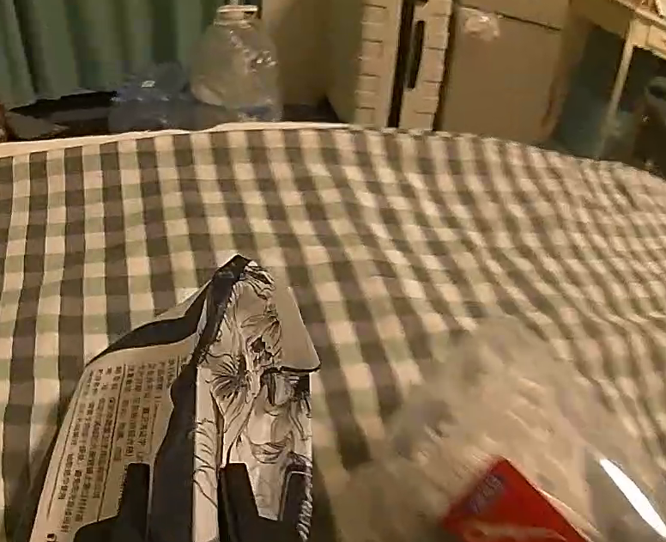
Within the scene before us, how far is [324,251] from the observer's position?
0.228 meters

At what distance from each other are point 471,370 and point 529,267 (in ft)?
0.461

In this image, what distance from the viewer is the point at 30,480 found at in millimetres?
134

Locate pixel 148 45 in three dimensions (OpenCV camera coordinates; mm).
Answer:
(-589, -809, 1656)

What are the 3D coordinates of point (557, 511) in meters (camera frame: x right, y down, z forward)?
(0.058, 0.054, 0.112)

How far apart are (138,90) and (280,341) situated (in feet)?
4.487

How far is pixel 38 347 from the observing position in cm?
17.0

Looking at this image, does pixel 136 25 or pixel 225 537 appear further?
pixel 136 25

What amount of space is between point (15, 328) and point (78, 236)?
0.180 feet

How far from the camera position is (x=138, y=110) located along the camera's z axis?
4.194 feet

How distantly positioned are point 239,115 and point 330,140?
3.620 feet

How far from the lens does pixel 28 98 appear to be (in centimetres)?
159.2

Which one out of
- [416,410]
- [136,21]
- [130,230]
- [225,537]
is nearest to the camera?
[225,537]

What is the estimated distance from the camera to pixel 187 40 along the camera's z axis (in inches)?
65.43

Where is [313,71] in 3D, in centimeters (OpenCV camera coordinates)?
(-3.5, -69.8, 177.8)

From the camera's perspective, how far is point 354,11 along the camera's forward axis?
54.27 inches

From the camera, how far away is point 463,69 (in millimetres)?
1466

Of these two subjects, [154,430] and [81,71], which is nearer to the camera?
[154,430]

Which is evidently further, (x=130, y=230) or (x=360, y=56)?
(x=360, y=56)

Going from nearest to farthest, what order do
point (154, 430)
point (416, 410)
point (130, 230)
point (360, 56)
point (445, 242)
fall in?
1. point (154, 430)
2. point (416, 410)
3. point (130, 230)
4. point (445, 242)
5. point (360, 56)

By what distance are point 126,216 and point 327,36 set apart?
160.8cm

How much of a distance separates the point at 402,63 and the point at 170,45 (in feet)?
2.624

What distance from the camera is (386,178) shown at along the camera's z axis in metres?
0.274
